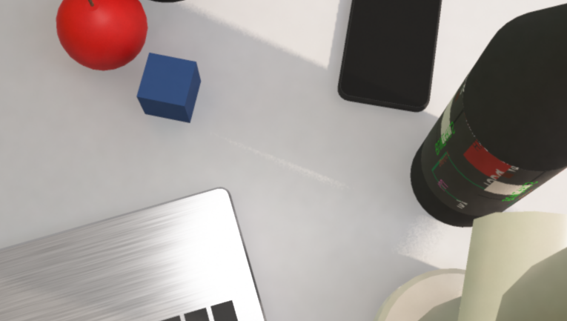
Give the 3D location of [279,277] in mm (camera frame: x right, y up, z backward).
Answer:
(-3, -85, -499)

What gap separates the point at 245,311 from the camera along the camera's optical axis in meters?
0.48

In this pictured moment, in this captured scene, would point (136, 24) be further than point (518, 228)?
Yes

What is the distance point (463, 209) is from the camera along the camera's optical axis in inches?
18.32

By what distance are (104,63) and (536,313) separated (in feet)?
1.23

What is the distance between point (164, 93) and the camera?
0.50 metres

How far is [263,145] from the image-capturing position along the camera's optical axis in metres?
0.53

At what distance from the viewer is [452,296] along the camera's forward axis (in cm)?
46.2

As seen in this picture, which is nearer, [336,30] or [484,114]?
[484,114]

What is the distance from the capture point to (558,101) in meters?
0.31

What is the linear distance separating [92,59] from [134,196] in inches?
4.13

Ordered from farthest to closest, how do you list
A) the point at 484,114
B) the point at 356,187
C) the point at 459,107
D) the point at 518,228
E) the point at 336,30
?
the point at 336,30
the point at 356,187
the point at 459,107
the point at 484,114
the point at 518,228

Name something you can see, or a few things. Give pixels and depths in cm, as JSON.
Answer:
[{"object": "block", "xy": [169, 87], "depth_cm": 50.1}]

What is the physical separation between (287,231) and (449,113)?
159 millimetres

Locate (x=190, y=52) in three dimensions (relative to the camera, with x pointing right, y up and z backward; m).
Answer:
(-0.074, 0.086, -0.549)

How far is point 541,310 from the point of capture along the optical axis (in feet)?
0.71

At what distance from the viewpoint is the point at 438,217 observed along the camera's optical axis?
506mm

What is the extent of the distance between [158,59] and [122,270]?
0.15 metres
